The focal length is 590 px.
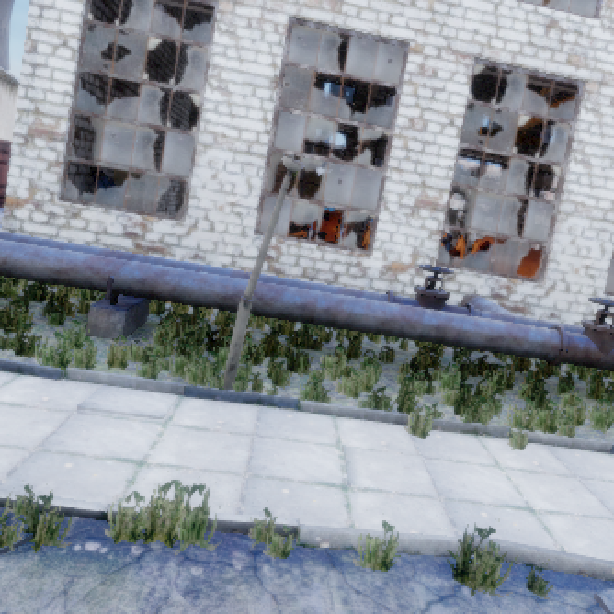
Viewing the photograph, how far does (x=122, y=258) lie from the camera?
35.7 feet

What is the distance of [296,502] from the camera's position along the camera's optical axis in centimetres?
565

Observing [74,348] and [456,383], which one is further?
[456,383]

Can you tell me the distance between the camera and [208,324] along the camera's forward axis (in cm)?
1121

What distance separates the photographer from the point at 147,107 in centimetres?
2262

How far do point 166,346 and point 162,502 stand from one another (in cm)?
476

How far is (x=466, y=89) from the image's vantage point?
13.6 meters

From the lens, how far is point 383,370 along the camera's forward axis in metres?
10.8

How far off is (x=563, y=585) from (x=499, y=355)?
8.61 m

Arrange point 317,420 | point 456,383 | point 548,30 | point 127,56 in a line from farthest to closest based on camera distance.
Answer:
1. point 127,56
2. point 548,30
3. point 456,383
4. point 317,420

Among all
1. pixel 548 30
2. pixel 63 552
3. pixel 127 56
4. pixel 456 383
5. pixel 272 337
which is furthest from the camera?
pixel 127 56

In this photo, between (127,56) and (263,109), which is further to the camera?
(127,56)

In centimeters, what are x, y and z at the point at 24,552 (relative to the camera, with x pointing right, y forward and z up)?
(-194, 448, -170)

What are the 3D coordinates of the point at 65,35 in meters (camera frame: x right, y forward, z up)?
(-5.34, 13.36, 6.09)

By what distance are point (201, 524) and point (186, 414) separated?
2566 millimetres

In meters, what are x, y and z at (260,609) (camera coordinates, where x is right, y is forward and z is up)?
(-0.29, 4.18, -2.03)

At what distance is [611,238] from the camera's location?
14221 mm

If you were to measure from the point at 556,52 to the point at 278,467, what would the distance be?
12361 millimetres

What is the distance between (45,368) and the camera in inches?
309

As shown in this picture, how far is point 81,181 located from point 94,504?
14430 millimetres

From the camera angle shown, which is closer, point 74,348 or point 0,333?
point 74,348

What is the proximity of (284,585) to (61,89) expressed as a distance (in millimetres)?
12628

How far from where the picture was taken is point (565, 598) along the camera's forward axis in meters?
4.72
